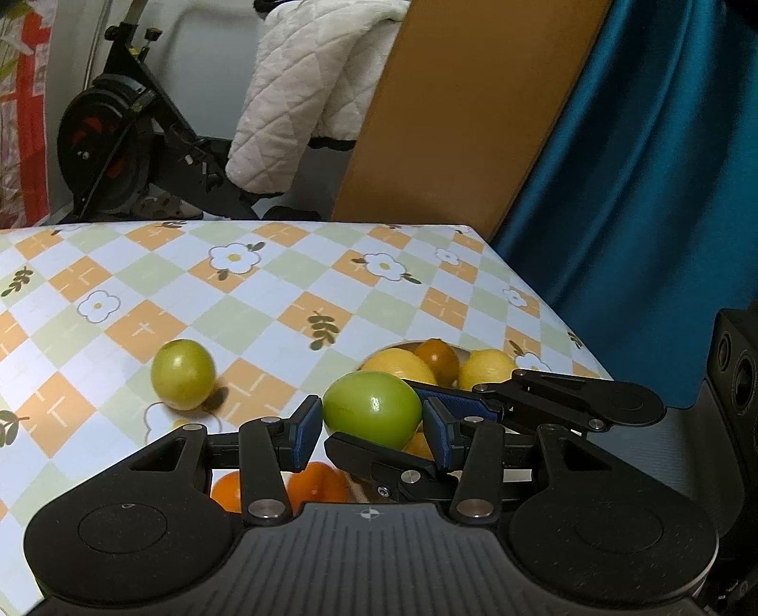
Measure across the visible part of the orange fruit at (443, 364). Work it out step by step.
True size ≈ 4.1 cm
Endpoints: (425, 341), (455, 379)
Size in pixels = √((455 − 425)² + (379 − 341)²) = 48 px
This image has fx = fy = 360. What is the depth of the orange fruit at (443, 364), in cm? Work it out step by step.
Distance = focal length × true size / size in pixels = 360 × 4.1 / 48 = 30.7 cm
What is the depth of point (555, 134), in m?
0.507
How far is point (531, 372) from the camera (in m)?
0.173
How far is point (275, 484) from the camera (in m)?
0.067
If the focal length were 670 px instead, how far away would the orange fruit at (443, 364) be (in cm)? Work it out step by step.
Distance = focal length × true size / size in pixels = 670 × 4.1 / 48 = 57.2 cm
